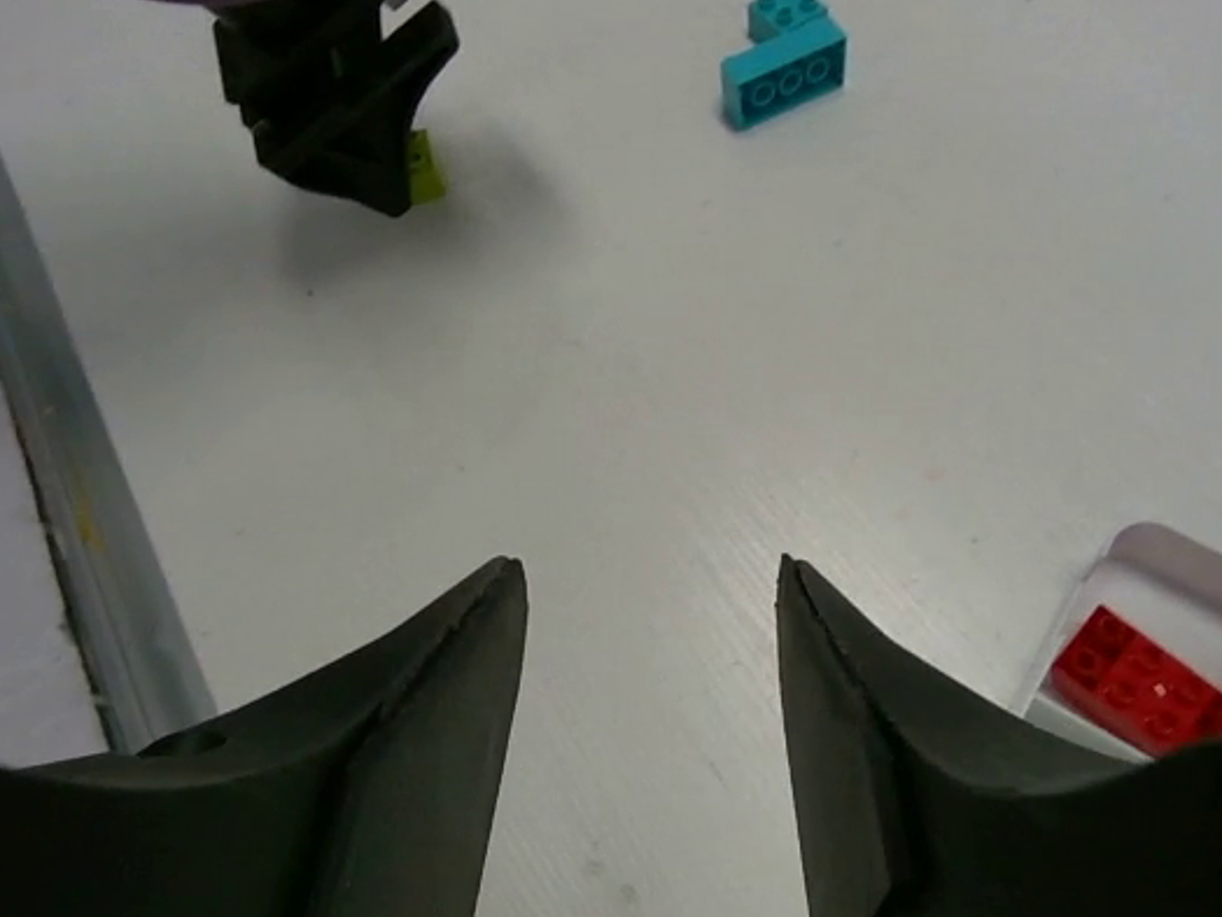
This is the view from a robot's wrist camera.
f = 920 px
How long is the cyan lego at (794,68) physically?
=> 2.7 in
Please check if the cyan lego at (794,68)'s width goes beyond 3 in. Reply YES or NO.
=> NO
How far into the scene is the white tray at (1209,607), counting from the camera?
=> 13.6 in
